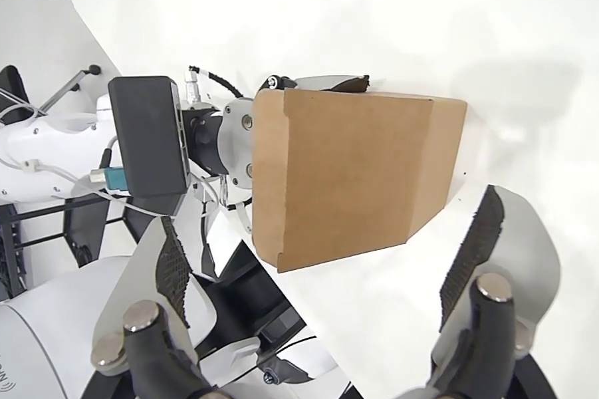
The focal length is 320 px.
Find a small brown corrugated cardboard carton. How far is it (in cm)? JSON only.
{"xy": [350, 173], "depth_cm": 15.3}
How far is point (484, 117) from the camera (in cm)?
22.2
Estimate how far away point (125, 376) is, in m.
0.077
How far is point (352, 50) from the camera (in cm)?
26.4
